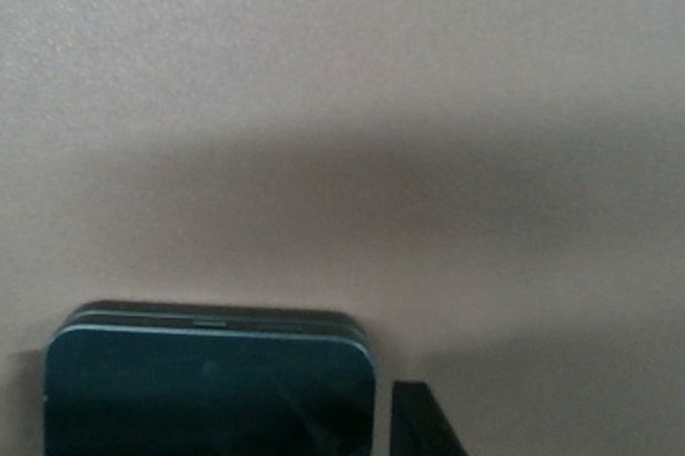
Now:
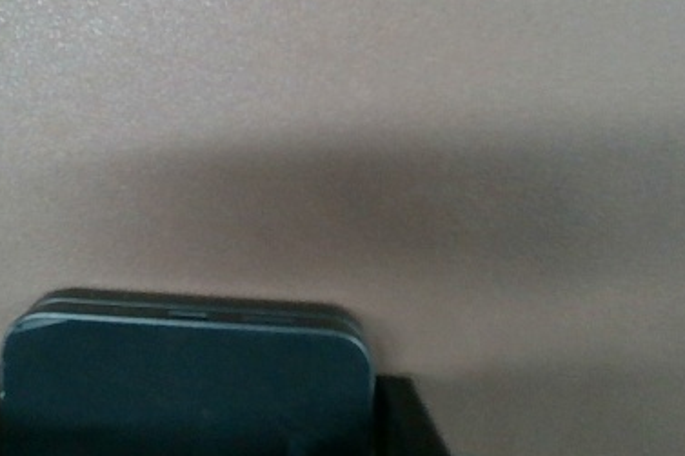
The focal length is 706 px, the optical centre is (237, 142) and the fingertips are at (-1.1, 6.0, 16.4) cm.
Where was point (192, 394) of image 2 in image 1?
[213, 388]
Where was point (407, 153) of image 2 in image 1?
[407, 150]
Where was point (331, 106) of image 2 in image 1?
[334, 101]
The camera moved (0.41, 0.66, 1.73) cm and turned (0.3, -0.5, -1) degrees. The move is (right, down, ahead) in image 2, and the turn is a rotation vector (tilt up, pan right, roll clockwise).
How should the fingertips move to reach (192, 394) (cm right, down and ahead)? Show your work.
Match in image 1: (213, 388)
Lens distortion: small
With the camera's turn undone = (213, 388) rotated by (-0.3, 0.5, 1) degrees = (215, 392)
Shift in x = 215 - 192 = 23 px
Pixels from centre = 215 - 237 = -22 px
Depth = (focal length * move right - pixels from centre * move ahead) / shift = (706 * 0.41 - (-22) * 1.73) / 23 = (289.46 - (-38.06)) / 23 = 327.52 / 23 = 14.2 cm
Right of the camera = (x - centre x) * depth / focal length = (192 - 237) * 14.2 / 706 = -0.9 cm
Down from the camera = (y - centre y) * depth / focal length = (394 - 142) * 14.2 / 706 = 5.1 cm
From the fingertips = (right, down, depth) - fingertips = (-0.9, 5.1, 14.2) - (-1.1, 6.0, 16.4) = (0.2, -0.9, -2.2) cm
Is that point where the fingertips would close? maybe
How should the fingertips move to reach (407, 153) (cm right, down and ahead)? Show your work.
Match in image 1: (407, 150)
Lens distortion: small
With the camera's turn undone = (407, 150) rotated by (-0.3, 0.5, 1) degrees = (413, 157)
Shift in x = 413 - 407 = 6 px, too small to triangulate
Estimated depth: about 14.4 cm
Right of the camera = (x - centre x) * depth / focal length = (407 - 237) * 14.4 / 706 = 3.5 cm
Down from the camera = (y - centre y) * depth / focal length = (153 - 142) * 14.4 / 706 = 0.2 cm
From the fingertips = (right, down, depth) - fingertips = (3.5, 0.2, 14.4) - (-1.1, 6.0, 16.4) = (4.6, -5.8, -2.0) cm
Is that point where the fingertips would close? no
